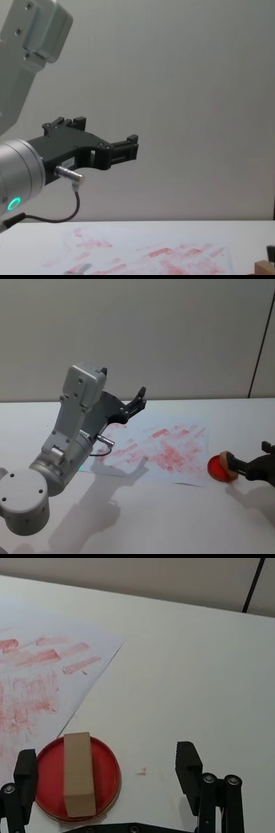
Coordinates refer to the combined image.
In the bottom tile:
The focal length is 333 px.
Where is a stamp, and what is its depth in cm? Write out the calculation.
Position in the image: (76, 773)
Edges: (74, 732), (80, 816)
Size in pixels = sqrt((80 - 74)^2 + (816 - 732)^2) = 84 px
Actual size ≈ 5.3 cm
Depth = focal length * actual size / size in pixels = 333 * 5.3 / 84 = 21.0 cm
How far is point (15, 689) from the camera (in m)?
0.306
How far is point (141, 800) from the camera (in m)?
0.236
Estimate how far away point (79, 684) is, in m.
0.309
